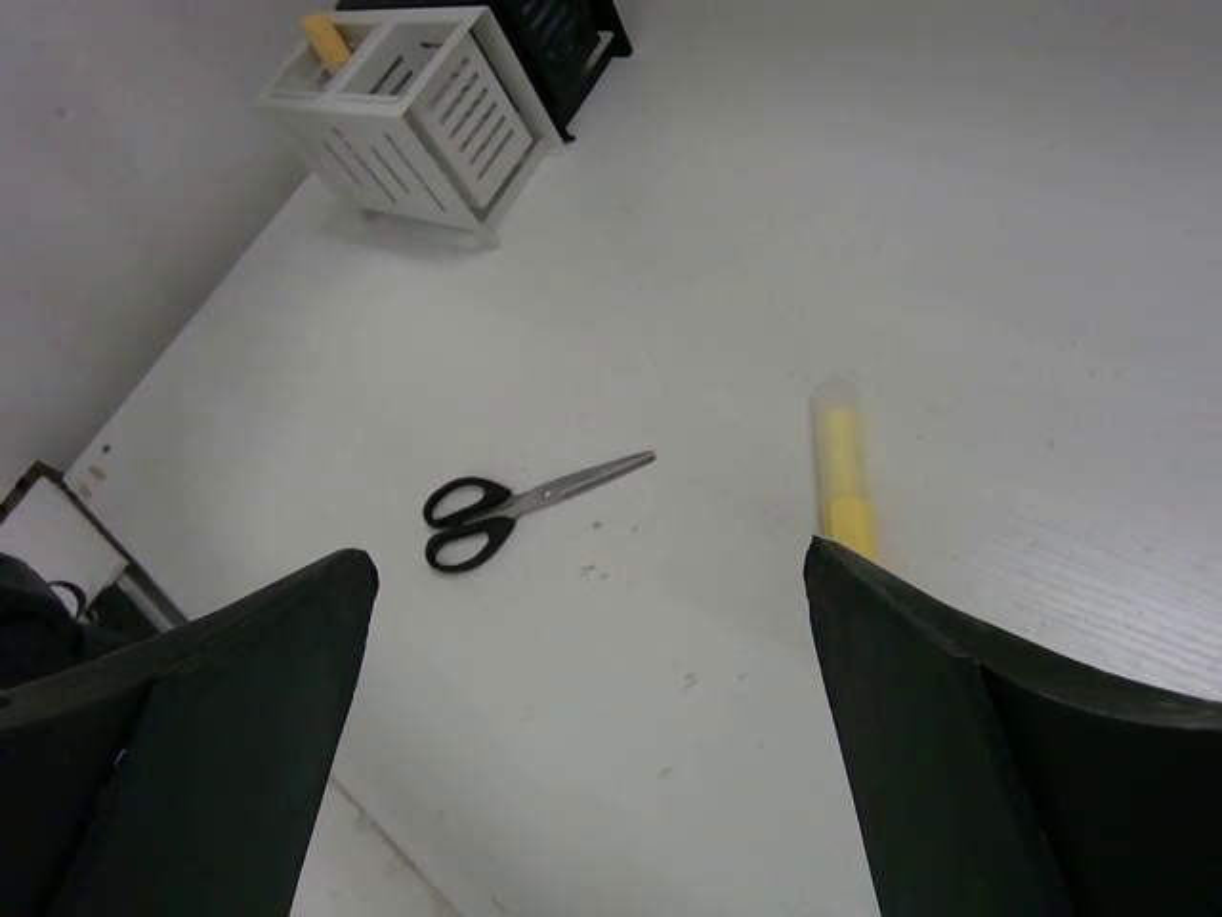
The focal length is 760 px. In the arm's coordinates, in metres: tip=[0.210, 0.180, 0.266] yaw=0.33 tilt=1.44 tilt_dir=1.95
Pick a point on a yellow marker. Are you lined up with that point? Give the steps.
Yellow marker: pixel (846, 511)
Where the gripper would land if it went straight down: (812, 769)
Offset right in the picture ≈ 0.037 m
Offset up in the picture ≈ 0.115 m
Picture right, in the arm's axes = (cos(yaw), sin(yaw)) = (cos(0.33), sin(0.33)) = (0.946, 0.324)
Picture up, in the arm's axes = (-sin(yaw), cos(yaw)) = (-0.324, 0.946)
Move = offset right × picture right + offset up × picture up = 0.037 × (0.946, 0.324) + 0.115 × (-0.324, 0.946) = (-0.002, 0.121) m
New position = tip + move = (0.210, 0.180) + (-0.002, 0.121) = (0.208, 0.301) m
Length of the move = √((-0.002)² + 0.121²) = 0.121 m
Lined up (within 0.02 m)? 0.121 ≥ 0.02, so no
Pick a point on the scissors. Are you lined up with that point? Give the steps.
Scissors: pixel (489, 516)
Where the gripper would land if it went straight down: (812, 769)
Offset right in the picture ≈ -0.176 m
Offset up in the picture ≈ 0.162 m
Picture right, in the arm's axes = (cos(yaw), sin(yaw)) = (cos(0.33), sin(0.33)) = (0.946, 0.324)
Picture up, in the arm's axes = (-sin(yaw), cos(yaw)) = (-0.324, 0.946)
Move = offset right × picture right + offset up × picture up = -0.176 × (0.946, 0.324) + 0.162 × (-0.324, 0.946) = (-0.219, 0.096) m
New position = tip + move = (0.210, 0.180) + (-0.219, 0.096) = (-0.009, 0.276) m
Length of the move = √((-0.219)² + 0.096²) = 0.239 m
Lined up (within 0.02 m)? 0.239 ≥ 0.02, so no
